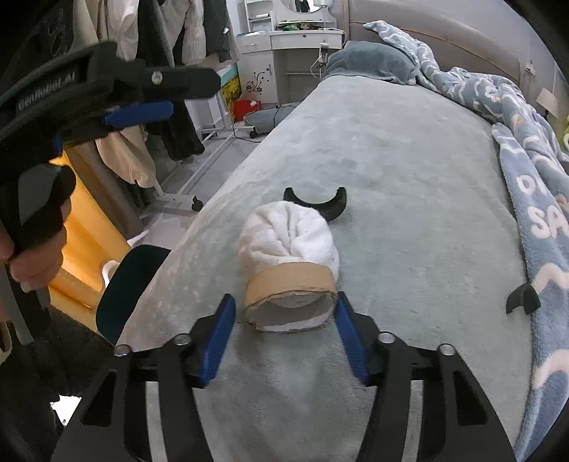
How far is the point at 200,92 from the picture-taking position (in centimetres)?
8.4

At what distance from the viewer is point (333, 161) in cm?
24.0

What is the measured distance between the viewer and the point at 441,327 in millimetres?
112

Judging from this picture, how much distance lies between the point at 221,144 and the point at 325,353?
130.0 cm

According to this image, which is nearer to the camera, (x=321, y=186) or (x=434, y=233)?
(x=434, y=233)

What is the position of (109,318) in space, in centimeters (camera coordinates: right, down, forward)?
(-36.1, 16.5, 32.4)

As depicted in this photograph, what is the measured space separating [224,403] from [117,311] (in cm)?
41.3

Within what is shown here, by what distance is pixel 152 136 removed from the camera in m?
0.683

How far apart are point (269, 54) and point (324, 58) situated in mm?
393

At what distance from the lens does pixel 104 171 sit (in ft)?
1.786

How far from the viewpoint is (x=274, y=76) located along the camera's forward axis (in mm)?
1268

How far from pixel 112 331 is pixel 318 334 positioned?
441mm

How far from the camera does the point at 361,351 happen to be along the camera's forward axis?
0.072 metres

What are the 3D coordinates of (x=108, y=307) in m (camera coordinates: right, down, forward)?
(-0.365, 0.142, 0.331)

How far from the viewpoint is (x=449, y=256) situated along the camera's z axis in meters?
0.147

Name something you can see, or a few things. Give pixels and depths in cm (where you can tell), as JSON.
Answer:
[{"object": "black curved clip", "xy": [333, 208], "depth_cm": 17.0}, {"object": "white wad", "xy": [288, 263], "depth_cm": 11.0}, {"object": "blue blanket", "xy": [533, 177]}, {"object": "dark trash bin", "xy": [128, 284], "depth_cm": 39.0}, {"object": "grey-green bed", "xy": [391, 149], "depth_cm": 25.5}]

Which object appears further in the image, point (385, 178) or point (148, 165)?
point (148, 165)

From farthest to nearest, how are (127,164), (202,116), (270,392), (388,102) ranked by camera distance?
(202,116)
(127,164)
(388,102)
(270,392)
